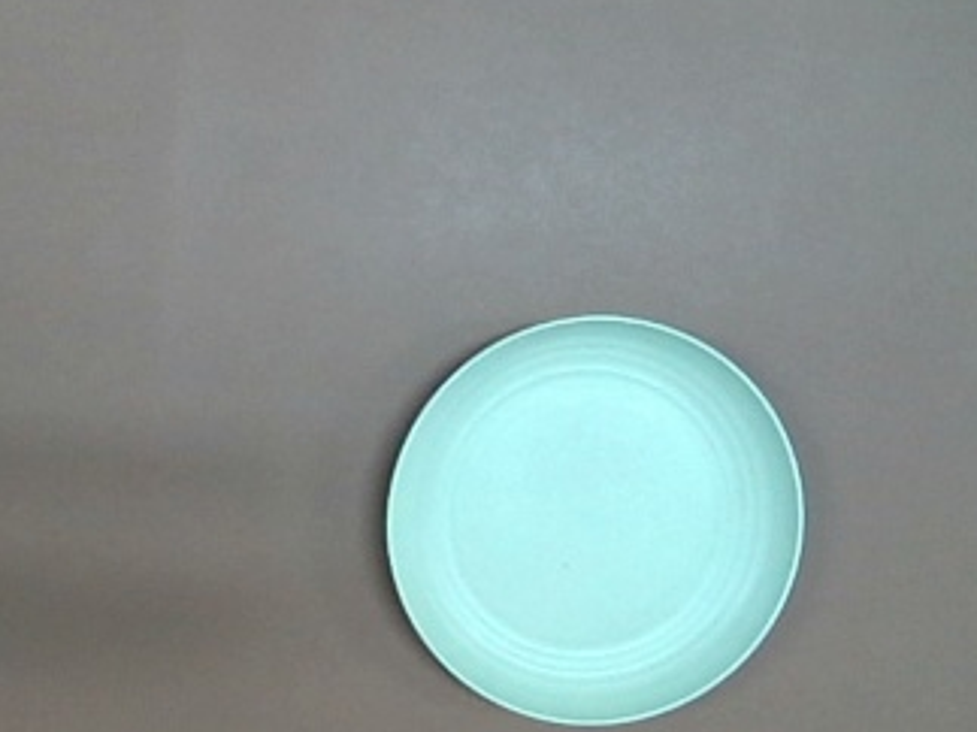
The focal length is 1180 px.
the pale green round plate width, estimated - 22.4 cm
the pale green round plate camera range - 64.4 cm
